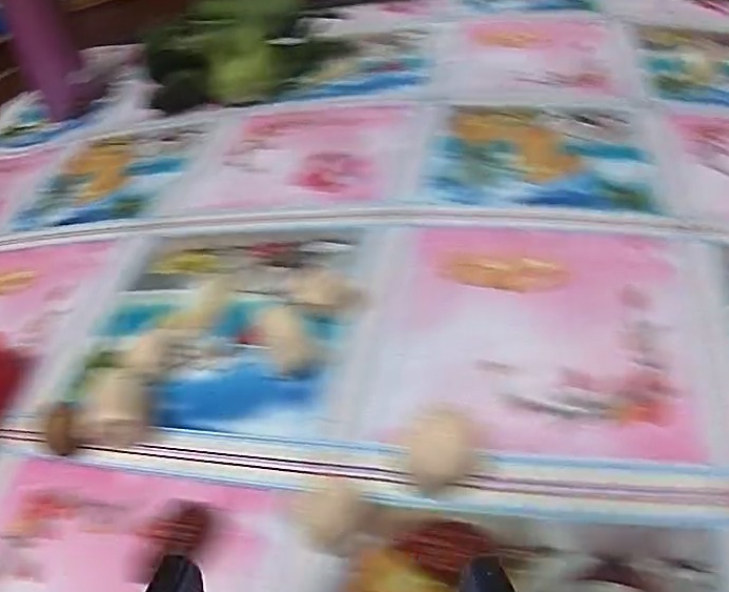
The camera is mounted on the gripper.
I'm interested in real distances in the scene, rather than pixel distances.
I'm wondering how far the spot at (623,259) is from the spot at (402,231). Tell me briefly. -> Estimated: 4.1 inches.
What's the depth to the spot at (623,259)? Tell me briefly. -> 10.9 inches or so.
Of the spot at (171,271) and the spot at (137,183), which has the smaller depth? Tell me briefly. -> I'd say the spot at (171,271).
